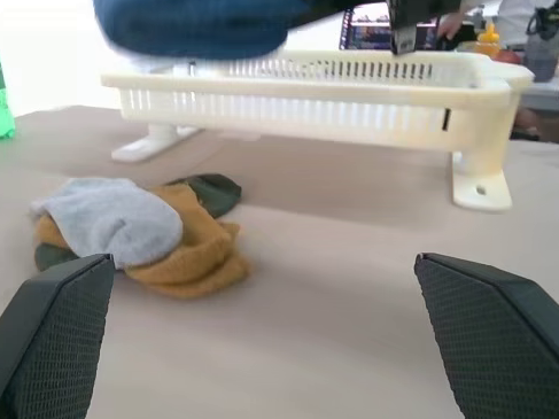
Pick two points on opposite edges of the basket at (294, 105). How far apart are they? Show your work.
Physical size ≈ 40.7 cm
Endpoints: (104, 80), (508, 135)
Size in pixels = √((508 − 104)² + (135 − 80)²) = 408 px
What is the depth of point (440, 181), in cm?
46.5
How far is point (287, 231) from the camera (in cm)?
38.6
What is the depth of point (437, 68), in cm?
53.5
